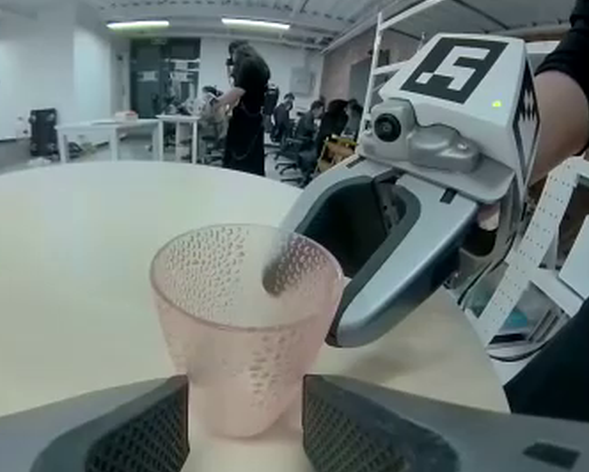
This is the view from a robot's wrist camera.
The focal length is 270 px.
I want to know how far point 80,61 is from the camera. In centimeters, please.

roughly 387.5 centimeters

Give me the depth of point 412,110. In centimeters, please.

roughly 14.4 centimeters

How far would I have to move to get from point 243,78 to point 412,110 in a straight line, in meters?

roughly 2.424 meters

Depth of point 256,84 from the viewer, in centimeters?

roughly 218.8 centimeters

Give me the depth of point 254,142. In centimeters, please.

roughly 255.0 centimeters

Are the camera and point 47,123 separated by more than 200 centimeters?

yes

